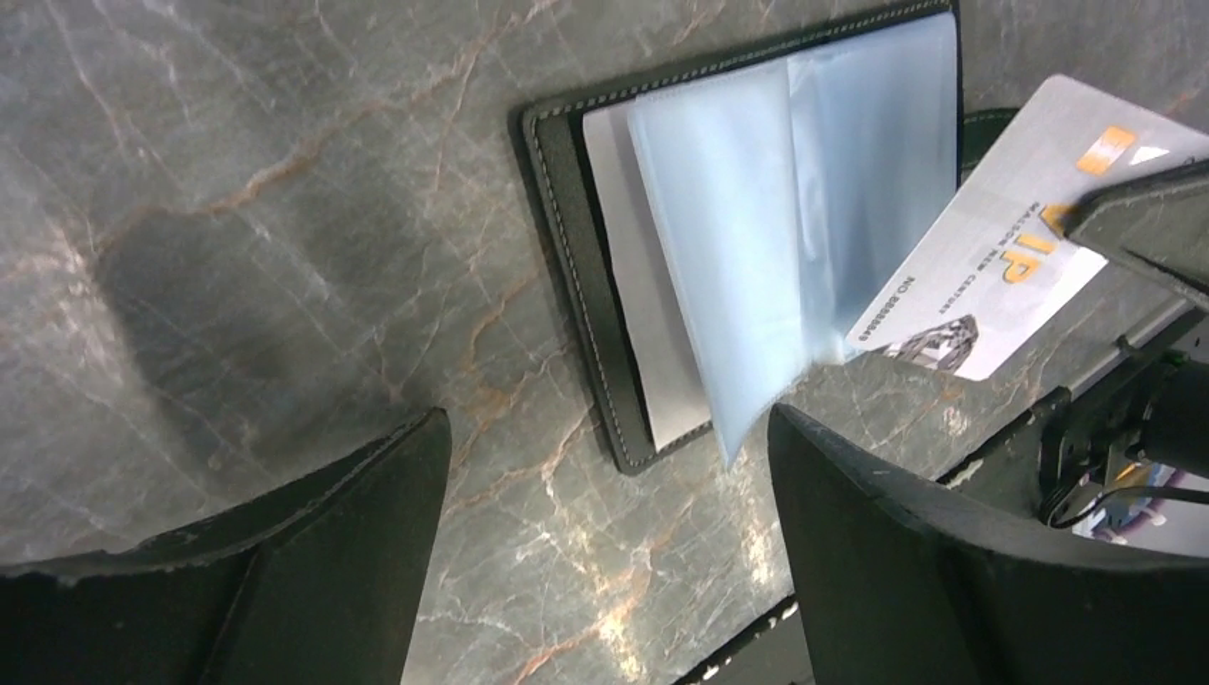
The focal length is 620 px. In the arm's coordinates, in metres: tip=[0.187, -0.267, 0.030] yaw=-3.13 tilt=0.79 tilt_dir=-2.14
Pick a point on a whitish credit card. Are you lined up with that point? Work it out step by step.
Whitish credit card: at (984, 271)
Where the gripper would land if it went straight down: (565, 394)
Error right in the image ≈ 0.108 m
Error up in the image ≈ 0.033 m
Image right, in the arm's axes = (cos(yaw), sin(yaw)) = (cos(-3.13), sin(-3.13)) = (-1.000, -0.012)
Image up, in the arm's axes = (-sin(yaw), cos(yaw)) = (0.012, -1.000)
Move = error right × image right + error up × image up = 0.108 × (-1.000, -0.012) + 0.033 × (0.012, -1.000) = (-0.108, -0.034) m
Goal = tip + move = (0.187, -0.267) + (-0.108, -0.034) = (0.079, -0.301) m
Length of the move = √((-0.108)² + (-0.034)²) = 0.113 m
Lined up (within 0.02 m)? 0.113 ≥ 0.02, so no
